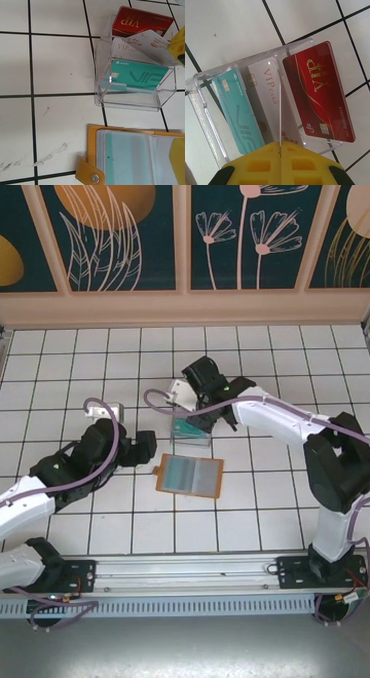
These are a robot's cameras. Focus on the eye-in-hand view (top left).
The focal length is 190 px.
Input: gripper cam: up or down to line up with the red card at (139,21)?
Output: up
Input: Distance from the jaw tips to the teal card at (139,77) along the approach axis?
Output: 178 mm
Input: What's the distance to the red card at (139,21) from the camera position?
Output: 279 mm
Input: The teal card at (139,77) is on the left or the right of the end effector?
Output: right
